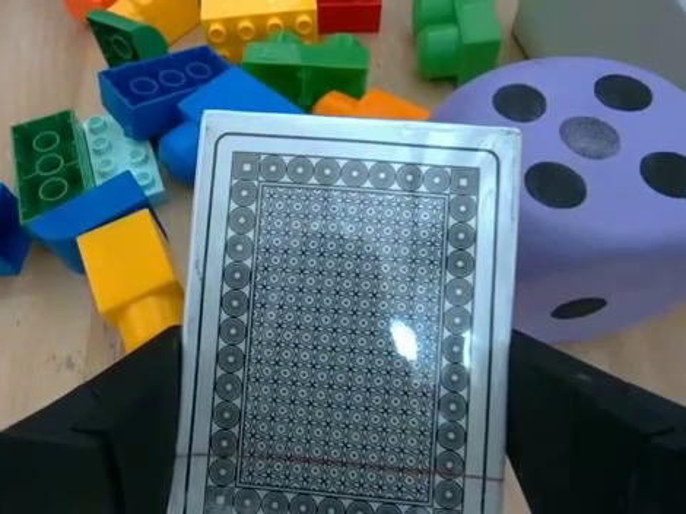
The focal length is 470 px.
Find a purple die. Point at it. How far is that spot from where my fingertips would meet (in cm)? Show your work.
Where the fingertips would meet: pixel (337, 345), depth ≈ 10.9 cm
Purple die: pixel (631, 203), depth ≈ 12.4 cm
Forward = object depth − fingertip depth = 12.4 − 10.9 = 1.5 cm
Right of the fingertips ≈ 8.0 cm
Down from the fingertips ≈ -3.5 cm
Straight-line distance = √(forward² + right² + down²) = √(1.5² + 8.0² + (-3.5)²) = 8.9 cm
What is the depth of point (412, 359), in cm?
8.9
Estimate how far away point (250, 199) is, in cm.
9.3
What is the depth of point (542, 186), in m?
0.132
